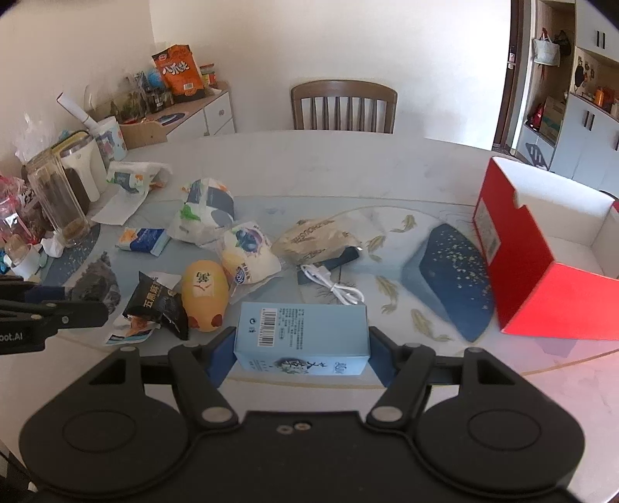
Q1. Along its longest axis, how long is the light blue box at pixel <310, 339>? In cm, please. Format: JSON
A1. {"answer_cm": 6.3}

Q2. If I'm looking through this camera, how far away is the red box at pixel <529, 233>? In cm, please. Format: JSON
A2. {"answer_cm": 21.7}

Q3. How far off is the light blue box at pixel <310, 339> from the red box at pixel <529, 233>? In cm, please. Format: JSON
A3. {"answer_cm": 24.3}

